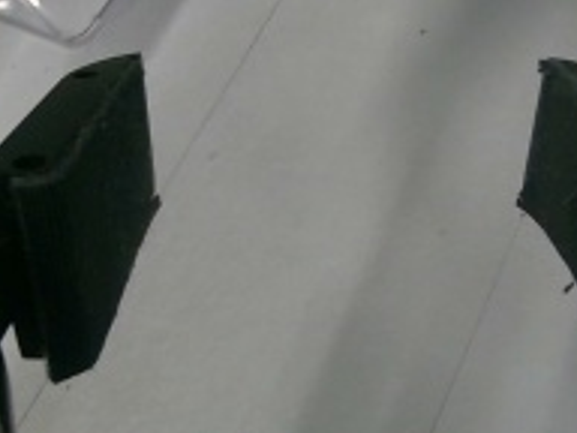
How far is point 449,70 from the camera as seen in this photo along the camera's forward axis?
17.5 centimetres

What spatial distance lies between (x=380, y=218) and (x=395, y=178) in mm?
11

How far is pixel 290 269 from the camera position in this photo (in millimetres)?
167

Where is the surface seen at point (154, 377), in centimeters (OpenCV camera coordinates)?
(-3.3, 4.0, 16.8)

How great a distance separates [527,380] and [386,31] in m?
0.101

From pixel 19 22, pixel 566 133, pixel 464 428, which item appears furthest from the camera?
pixel 19 22

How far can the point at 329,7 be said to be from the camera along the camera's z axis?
194 millimetres

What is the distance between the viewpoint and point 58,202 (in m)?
0.078

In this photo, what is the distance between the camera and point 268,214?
17.4 centimetres

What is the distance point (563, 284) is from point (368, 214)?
1.91 inches

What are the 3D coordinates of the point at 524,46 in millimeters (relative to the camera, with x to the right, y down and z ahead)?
(64, -46, 171)

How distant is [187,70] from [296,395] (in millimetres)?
103

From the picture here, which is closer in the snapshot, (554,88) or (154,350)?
(554,88)

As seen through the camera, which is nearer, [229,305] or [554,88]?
[554,88]

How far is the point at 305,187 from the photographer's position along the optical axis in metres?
0.174

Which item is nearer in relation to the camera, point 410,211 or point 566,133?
point 566,133

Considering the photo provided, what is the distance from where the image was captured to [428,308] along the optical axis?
15.4cm

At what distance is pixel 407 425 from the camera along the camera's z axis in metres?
0.146

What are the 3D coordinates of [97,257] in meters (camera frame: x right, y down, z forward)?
(-0.026, 0.005, 0.089)

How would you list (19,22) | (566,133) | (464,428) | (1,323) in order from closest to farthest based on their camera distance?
(1,323) → (566,133) → (464,428) → (19,22)

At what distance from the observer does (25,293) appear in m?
0.084
